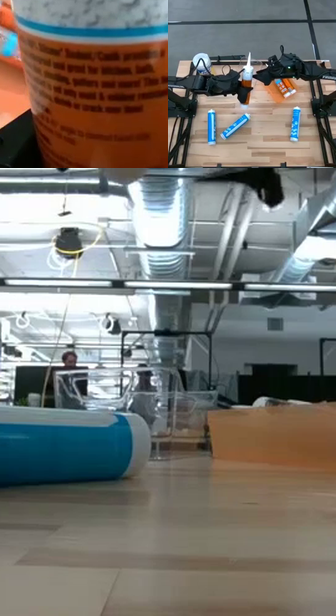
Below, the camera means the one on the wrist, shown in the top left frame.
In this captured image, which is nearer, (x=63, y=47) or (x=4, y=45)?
(x=63, y=47)

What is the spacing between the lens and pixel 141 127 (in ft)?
0.20

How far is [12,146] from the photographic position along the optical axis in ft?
0.23

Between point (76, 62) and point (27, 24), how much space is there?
0.01 m

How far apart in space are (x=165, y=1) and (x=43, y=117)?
0.130ft

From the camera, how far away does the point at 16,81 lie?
0.50 metres

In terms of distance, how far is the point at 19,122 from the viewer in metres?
0.09

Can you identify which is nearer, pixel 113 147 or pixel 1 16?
pixel 113 147

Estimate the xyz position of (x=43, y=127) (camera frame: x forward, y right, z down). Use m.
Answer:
(0.073, -0.010, 0.011)

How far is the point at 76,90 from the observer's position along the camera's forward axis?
61 mm

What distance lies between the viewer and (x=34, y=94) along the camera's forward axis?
0.234 feet

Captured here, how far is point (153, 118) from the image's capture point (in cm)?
6.1

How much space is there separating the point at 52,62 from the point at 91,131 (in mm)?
17

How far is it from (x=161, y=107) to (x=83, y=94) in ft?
0.06

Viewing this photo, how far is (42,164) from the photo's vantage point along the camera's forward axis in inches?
3.38

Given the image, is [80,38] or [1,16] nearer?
[80,38]

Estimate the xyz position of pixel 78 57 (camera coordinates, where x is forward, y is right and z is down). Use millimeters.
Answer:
(58, -1, -5)

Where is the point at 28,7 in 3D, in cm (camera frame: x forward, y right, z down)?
(6.0, -1.2, -1.6)

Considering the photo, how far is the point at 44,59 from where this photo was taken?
6.3cm
